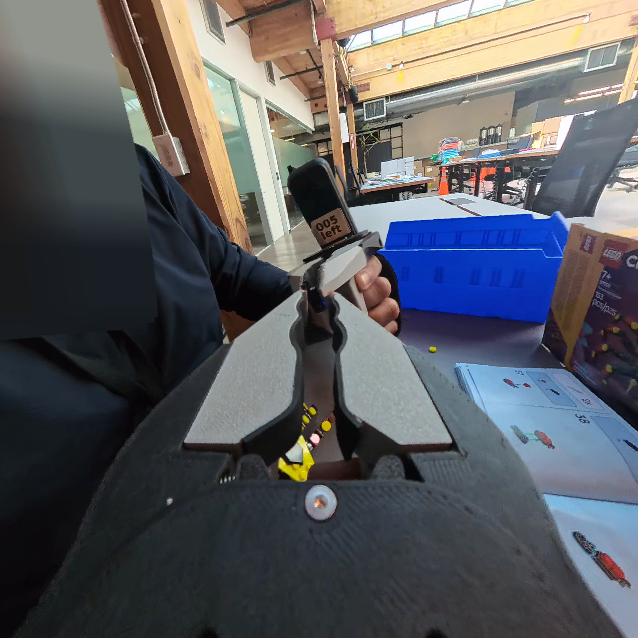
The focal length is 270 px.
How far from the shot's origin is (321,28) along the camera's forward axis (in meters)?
3.81

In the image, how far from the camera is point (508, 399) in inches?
9.39

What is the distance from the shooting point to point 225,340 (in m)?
1.24

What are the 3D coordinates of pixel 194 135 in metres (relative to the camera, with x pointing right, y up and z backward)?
(-0.399, 0.589, -0.859)

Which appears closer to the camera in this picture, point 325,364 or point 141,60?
point 325,364

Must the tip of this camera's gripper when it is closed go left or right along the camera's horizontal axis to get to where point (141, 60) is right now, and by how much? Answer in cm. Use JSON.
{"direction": "left", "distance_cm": 51.4}

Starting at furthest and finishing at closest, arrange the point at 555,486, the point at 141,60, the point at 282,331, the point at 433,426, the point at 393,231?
the point at 141,60
the point at 393,231
the point at 555,486
the point at 282,331
the point at 433,426

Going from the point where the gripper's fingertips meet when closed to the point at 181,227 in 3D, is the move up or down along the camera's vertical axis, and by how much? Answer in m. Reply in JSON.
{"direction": "up", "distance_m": 0.110}

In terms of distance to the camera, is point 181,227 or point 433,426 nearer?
point 433,426

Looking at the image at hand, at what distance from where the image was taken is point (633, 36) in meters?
4.69

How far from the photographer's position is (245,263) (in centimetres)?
48.7

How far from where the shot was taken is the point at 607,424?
20.5cm

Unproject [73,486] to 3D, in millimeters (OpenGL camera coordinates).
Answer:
(-207, -142, -226)

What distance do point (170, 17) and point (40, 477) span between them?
1157 mm

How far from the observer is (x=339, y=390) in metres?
0.08

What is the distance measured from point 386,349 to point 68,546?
331 mm

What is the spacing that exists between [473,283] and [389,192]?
285.9cm

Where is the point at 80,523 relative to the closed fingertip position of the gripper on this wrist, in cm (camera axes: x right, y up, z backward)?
(-20.9, -19.4, -8.2)

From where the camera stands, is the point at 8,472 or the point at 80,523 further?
the point at 80,523

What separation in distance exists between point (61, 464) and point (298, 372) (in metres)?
0.27

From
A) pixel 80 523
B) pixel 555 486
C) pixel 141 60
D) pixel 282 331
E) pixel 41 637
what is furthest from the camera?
pixel 141 60

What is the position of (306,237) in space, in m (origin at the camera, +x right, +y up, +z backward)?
(-0.210, 1.409, -4.624)

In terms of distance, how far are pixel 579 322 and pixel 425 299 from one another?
0.18 meters

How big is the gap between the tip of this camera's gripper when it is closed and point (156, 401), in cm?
23.8

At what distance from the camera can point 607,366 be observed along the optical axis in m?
0.23

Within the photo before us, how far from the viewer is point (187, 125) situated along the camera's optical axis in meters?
0.85

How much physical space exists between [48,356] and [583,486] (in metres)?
0.41
